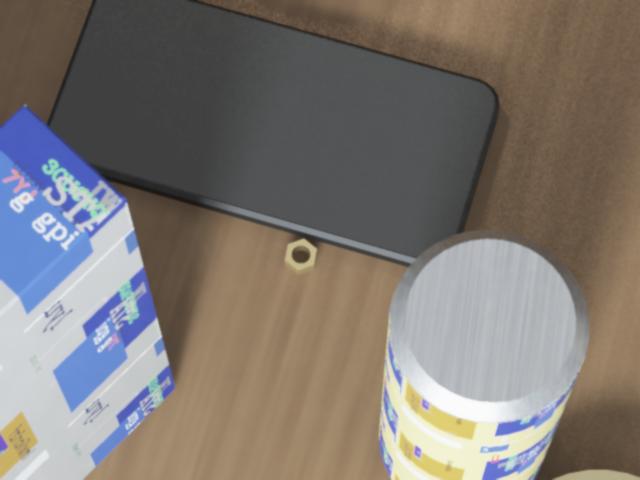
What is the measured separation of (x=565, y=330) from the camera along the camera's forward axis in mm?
577

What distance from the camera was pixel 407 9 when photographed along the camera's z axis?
2.473ft

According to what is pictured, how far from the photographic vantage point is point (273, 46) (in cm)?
74.0

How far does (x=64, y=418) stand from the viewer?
63.4 cm

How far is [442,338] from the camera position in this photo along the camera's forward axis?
0.577m

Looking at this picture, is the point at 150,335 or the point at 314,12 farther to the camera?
the point at 314,12

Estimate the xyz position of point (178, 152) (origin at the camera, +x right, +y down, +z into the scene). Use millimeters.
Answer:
(-47, -29, 728)

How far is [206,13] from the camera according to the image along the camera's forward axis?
74.4 centimetres

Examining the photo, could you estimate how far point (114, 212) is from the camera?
53.9 cm

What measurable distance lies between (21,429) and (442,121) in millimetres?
197

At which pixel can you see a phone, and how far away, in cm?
(276,125), 73.1 cm

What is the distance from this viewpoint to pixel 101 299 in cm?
58.1

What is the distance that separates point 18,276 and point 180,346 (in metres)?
0.188

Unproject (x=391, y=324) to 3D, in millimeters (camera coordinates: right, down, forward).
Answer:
(19, 22, 581)

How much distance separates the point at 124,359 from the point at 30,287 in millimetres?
112

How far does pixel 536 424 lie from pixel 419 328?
4.3cm

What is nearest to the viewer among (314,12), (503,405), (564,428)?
(503,405)

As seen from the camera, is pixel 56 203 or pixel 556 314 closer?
pixel 56 203
